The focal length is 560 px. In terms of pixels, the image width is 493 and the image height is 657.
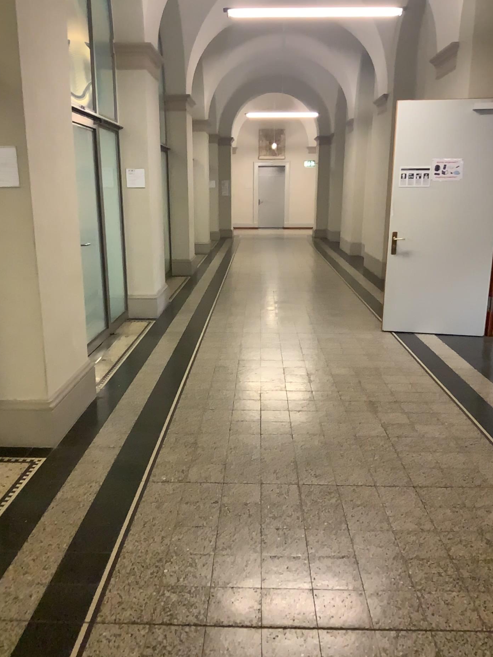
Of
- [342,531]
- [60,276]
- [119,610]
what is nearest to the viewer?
[119,610]

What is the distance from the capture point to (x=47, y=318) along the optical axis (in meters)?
3.35

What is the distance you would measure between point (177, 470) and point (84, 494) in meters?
0.51

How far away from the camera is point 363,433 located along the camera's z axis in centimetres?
361

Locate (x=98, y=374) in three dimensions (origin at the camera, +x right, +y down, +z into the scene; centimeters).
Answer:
(-113, 35, 430)

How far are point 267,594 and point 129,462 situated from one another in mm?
1307

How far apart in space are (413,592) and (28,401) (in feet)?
7.72

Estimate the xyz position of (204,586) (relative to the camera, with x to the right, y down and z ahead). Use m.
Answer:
(-0.17, 1.01, 2.22)

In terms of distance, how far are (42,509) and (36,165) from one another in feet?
6.16

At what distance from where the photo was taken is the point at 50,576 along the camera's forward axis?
2263 millimetres

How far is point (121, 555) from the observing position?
2.40m

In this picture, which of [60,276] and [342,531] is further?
[60,276]

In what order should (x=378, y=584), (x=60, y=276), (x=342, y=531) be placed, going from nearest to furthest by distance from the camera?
1. (x=378, y=584)
2. (x=342, y=531)
3. (x=60, y=276)

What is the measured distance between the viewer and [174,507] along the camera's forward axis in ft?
9.06

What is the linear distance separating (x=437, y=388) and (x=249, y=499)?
7.12 ft

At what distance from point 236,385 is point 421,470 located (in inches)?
68.9

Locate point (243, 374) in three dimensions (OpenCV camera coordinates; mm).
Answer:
(-22, 388, 4726)

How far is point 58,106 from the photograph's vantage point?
10.7 ft

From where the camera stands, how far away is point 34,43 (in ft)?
10.0

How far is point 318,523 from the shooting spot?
2.64 m

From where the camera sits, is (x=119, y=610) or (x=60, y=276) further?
(x=60, y=276)

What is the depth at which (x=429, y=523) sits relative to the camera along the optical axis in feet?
8.64

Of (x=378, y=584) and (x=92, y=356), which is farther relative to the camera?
(x=92, y=356)
